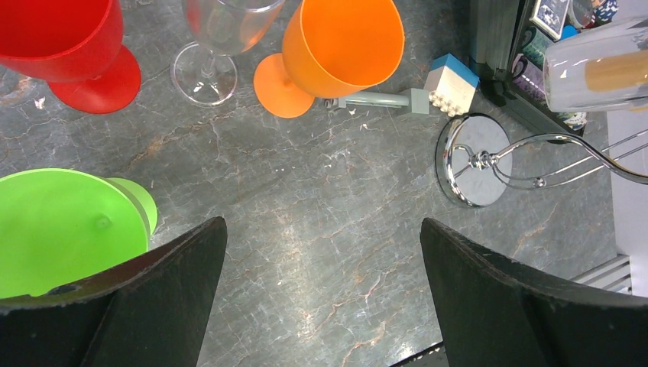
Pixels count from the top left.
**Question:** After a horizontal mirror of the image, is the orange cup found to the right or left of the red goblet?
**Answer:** left

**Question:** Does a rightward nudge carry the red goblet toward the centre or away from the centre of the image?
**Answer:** toward the centre

